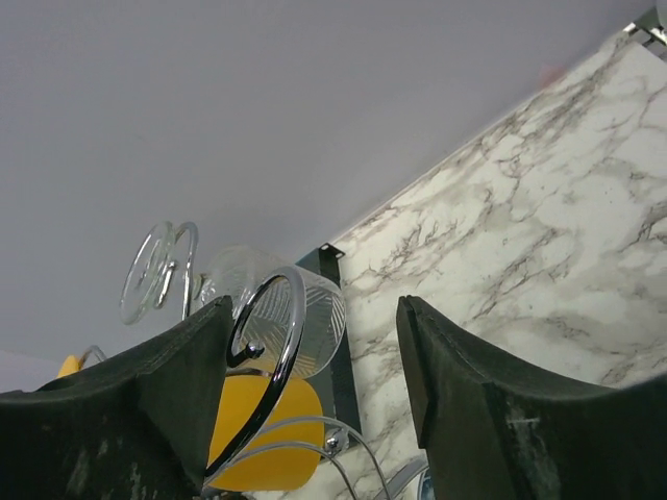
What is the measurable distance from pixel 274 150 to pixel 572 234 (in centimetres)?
37.6

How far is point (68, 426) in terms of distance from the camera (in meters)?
0.058

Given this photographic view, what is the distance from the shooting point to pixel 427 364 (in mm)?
114

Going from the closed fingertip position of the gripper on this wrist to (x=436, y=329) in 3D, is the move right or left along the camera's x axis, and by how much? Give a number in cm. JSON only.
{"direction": "right", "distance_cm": 3.2}

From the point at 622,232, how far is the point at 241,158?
45.4 cm

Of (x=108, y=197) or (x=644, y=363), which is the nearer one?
(x=644, y=363)

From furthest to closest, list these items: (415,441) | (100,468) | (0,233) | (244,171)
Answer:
1. (0,233)
2. (244,171)
3. (415,441)
4. (100,468)

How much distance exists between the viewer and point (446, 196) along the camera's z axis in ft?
1.812

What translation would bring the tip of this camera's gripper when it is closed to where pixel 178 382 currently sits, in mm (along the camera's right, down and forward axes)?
(-31, 11, -53)

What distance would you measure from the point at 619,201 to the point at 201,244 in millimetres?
579

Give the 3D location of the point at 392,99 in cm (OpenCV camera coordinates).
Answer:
(7.0, -19.5, 51.6)

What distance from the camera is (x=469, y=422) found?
7.9 cm

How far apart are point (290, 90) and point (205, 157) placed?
0.153 metres

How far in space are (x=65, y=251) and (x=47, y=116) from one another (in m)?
0.256

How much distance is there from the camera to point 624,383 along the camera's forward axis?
1.082ft

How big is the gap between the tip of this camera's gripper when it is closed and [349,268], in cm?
48.4

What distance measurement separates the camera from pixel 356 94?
0.507m

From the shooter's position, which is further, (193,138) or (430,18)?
(193,138)

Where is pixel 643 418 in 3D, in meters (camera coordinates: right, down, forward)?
(0.029, 0.016, 0.038)

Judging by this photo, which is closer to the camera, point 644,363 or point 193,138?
point 644,363

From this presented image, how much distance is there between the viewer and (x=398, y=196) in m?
0.623

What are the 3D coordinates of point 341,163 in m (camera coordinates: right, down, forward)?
(0.006, -0.129, 0.584)

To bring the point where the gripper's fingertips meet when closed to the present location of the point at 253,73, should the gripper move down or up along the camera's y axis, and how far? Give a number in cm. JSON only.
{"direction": "up", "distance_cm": 22.9}

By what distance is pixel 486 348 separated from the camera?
9.4cm

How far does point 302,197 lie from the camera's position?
2.052ft

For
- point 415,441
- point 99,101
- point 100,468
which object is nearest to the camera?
point 100,468

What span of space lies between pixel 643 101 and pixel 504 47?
0.522ft
